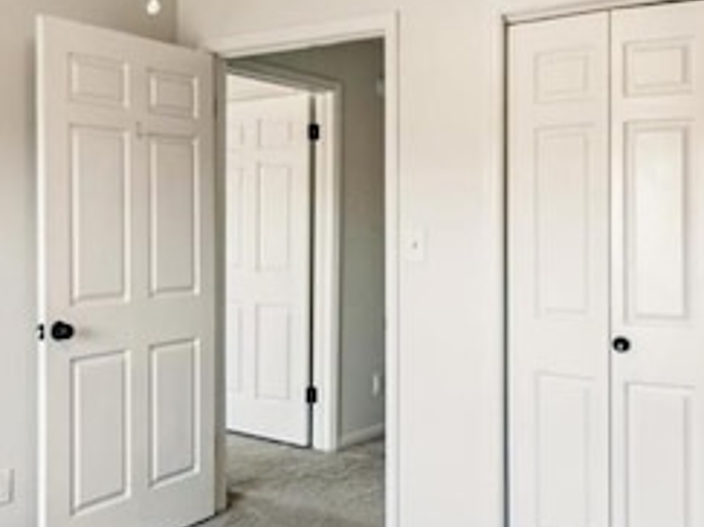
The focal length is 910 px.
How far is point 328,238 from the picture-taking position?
4.99 metres

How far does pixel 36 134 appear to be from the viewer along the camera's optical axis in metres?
3.31

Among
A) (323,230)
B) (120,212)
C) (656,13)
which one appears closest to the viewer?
(656,13)

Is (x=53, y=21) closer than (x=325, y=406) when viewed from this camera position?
Yes

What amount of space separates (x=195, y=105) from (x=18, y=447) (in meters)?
1.50

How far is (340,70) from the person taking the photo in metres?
5.01

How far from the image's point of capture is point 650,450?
295 cm

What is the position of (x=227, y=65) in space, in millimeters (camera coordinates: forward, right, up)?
(4090, -566, 904)

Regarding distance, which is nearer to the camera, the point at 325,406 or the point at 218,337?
the point at 218,337

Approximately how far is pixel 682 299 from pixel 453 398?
0.87 meters

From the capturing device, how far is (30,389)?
11.2 feet

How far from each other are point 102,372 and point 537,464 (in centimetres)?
160

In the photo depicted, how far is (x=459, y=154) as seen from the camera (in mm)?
3222

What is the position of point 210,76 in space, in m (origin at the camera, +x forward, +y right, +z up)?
(3.82, -0.60, 0.79)

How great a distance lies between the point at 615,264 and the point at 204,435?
1899 millimetres

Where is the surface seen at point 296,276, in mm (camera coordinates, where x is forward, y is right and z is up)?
(5103, -311, -66)

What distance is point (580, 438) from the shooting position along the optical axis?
3.07 metres

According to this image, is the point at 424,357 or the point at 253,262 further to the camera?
the point at 253,262

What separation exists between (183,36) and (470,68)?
4.60 feet

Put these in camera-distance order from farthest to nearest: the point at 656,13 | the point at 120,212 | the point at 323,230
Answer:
the point at 323,230, the point at 120,212, the point at 656,13

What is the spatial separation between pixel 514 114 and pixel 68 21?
1.63m

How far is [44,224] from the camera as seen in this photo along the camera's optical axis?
10.3 feet

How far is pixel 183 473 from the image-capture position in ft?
12.4
